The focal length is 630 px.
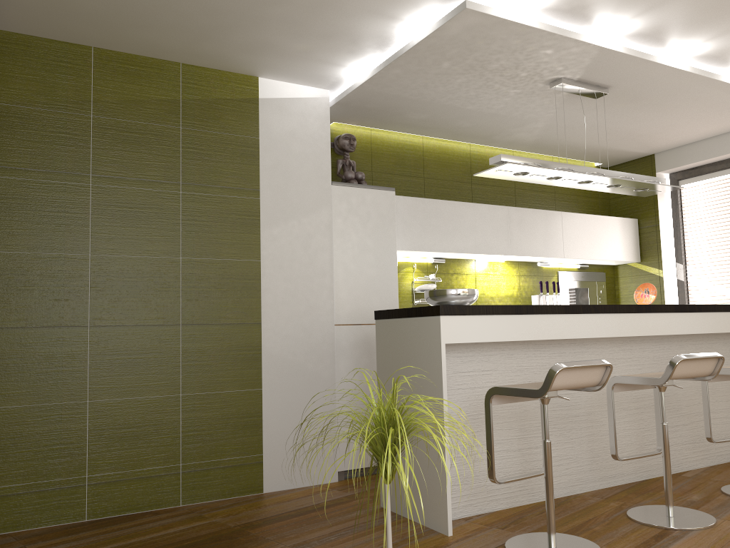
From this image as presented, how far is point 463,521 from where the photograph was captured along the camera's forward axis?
333cm

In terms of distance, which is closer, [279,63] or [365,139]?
[279,63]

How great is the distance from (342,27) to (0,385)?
2.73 metres

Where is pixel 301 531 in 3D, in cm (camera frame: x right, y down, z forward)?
(-32, 132, 325)

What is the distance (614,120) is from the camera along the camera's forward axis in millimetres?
5148

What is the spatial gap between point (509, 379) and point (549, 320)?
0.41 meters

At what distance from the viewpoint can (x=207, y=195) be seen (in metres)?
4.05

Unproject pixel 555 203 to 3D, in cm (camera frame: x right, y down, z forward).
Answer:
(188, -69, 624)

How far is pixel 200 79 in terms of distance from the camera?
4.09 meters

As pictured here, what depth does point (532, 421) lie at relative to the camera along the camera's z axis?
3705mm

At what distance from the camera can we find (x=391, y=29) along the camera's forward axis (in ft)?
12.1

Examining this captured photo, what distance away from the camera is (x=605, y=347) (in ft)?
13.3

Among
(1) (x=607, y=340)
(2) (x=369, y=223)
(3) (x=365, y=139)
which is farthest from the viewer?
(3) (x=365, y=139)

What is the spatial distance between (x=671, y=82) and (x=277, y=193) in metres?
2.82

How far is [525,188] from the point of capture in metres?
6.06

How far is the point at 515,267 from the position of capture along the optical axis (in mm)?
5904

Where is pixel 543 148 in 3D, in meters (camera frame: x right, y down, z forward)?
(1.66, -1.17, 5.89)

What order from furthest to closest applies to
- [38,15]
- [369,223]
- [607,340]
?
[369,223] → [607,340] → [38,15]

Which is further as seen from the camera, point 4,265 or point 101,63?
point 101,63

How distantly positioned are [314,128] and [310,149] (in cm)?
16

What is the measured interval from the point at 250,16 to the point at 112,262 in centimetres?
161

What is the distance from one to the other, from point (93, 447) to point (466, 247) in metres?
3.13

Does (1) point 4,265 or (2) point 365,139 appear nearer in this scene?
(1) point 4,265
